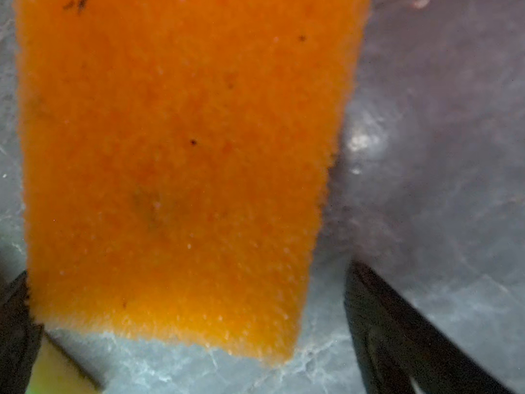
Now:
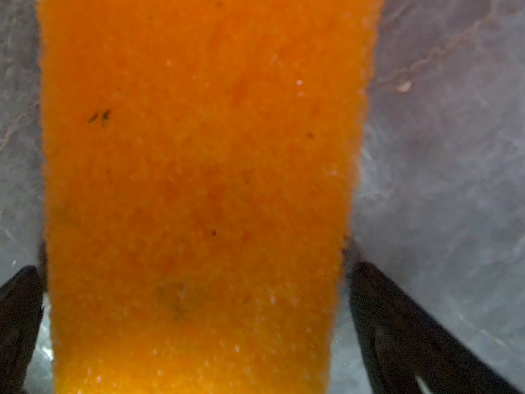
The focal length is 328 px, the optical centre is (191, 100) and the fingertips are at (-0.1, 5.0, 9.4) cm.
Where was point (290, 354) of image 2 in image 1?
[265, 274]
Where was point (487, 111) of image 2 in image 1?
[514, 34]
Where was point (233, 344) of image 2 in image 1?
[207, 259]
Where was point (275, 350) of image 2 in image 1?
[251, 269]
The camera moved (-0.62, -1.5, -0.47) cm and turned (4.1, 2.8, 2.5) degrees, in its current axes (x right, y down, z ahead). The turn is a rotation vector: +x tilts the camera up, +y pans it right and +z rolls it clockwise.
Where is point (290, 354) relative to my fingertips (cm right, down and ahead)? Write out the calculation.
Same point in image 1: (265, 274)
Lens distortion: small, but non-square pixels can throw off triangulation
Depth by eye ≈ 8.7 cm
Right of the camera ≈ 2.6 cm
Down from the camera ≈ 6.3 cm
From the fingertips = (right, down, depth) - fingertips = (2.6, 6.3, 8.7) - (-0.1, 5.0, 9.4) = (2.7, 1.3, -0.7) cm
Between the fingers? maybe
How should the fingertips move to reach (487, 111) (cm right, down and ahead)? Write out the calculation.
Same point in image 1: (514, 34)
Lens distortion: small
Corrected for the turn = (514, 34) rotated by (-4.1, -2.8, -2.5) degrees = (478, 48)
Parallax in y = 48 - 111 = -63 px
Pixels from centre = 48 - 100 = -52 px
Depth = (focal length · move down - pixels from centre · move ahead) / parallax = (328 · (-1.5) - (-52) · (-0.47)) / (-63) = (-492 - 24.44) / (-63) = -516.44 / (-63) = 8.2 cm
Right of the camera = (x - centre x) · depth / focal length = (487 - 191) · 8.2 / 328 = 7.4 cm
Down from the camera = (y - centre y) · depth / focal length = (111 - 100) · 8.2 / 328 = 0.3 cm
From the fingertips = (right, down, depth) - fingertips = (7.4, 0.3, 8.2) - (-0.1, 5.0, 9.4) = (7.5, -4.7, -1.2) cm
Between the fingers? no
